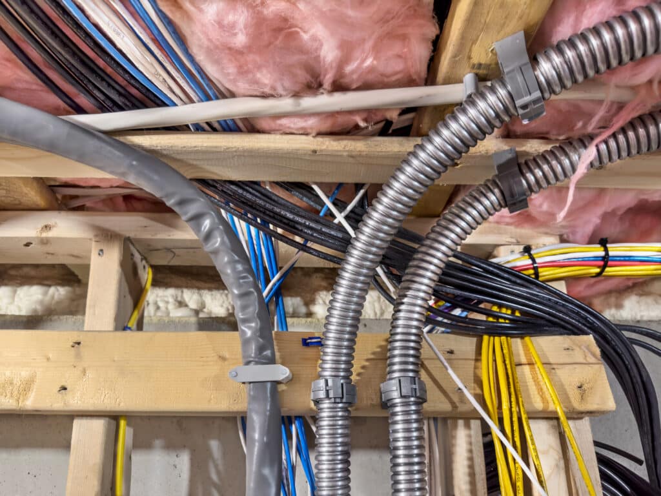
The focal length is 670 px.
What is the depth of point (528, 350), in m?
0.891
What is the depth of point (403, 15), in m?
0.734
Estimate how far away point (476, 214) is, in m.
0.807
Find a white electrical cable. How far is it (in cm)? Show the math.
Pixel: (308, 107)
Edge pixels: (66, 119), (633, 91)
Size in the image = sqrt((633 - 66)^2 + (119 - 91)^2) = 568 px
Physical size ≈ 66.0 cm
Distance = focal length * physical size / size in the image = 670 * 66.0 / 568 = 77.9 cm
